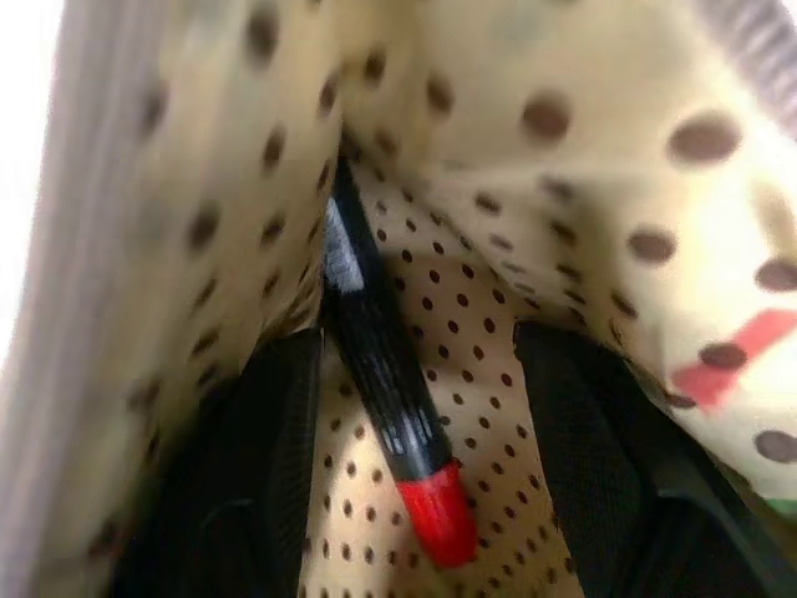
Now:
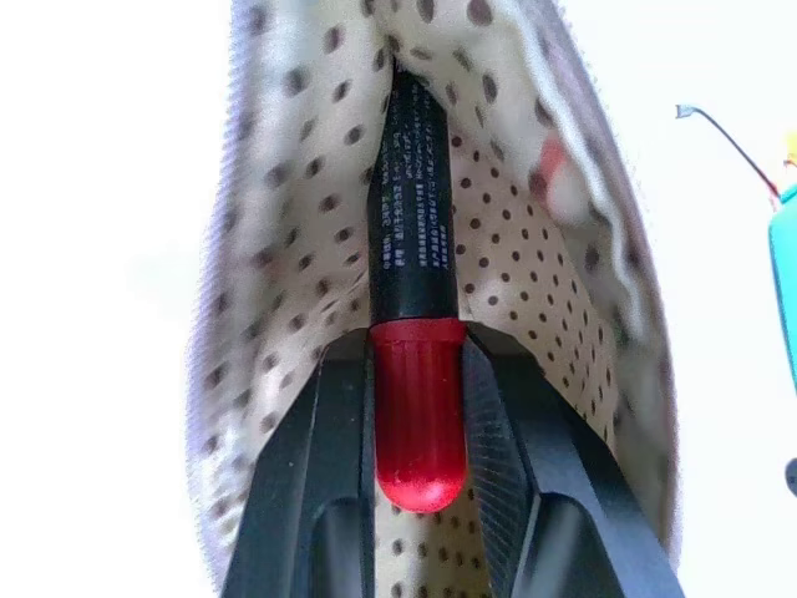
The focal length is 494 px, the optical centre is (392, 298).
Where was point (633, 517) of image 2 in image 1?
on the gripper
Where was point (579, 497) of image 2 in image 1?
on the gripper
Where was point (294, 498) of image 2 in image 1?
on the gripper
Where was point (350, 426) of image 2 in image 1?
on the gripper
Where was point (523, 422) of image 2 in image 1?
on the gripper
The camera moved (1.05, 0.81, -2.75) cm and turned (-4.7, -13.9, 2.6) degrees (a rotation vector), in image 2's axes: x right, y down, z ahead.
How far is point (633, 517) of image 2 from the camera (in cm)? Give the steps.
Match in image 1: it moves with the camera, so can't triangulate
Depth by eye: about 5.7 cm
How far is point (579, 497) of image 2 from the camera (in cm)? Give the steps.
Match in image 1: it moves with the camera, so can't triangulate
Depth by eye: about 5.8 cm
